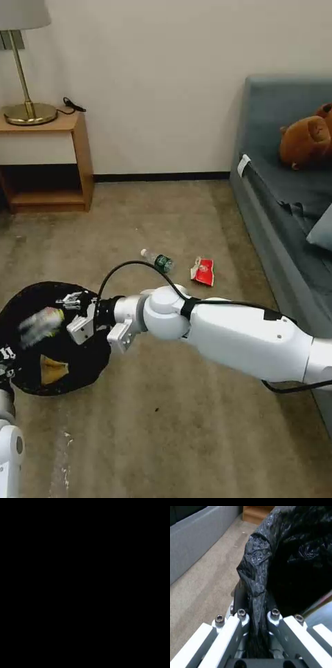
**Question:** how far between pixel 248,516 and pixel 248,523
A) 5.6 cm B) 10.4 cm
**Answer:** A) 5.6 cm

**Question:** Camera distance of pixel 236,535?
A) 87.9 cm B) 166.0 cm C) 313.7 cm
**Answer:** A) 87.9 cm

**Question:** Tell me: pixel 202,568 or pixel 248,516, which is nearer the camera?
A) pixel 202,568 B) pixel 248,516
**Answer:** A) pixel 202,568

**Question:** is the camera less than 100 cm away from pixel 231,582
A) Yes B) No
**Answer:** A) Yes

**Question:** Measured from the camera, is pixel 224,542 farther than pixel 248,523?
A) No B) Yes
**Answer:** A) No

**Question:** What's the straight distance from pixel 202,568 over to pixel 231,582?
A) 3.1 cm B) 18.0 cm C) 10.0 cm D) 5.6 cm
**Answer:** B) 18.0 cm

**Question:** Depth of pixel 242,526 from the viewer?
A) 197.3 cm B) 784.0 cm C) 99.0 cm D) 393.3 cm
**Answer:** C) 99.0 cm

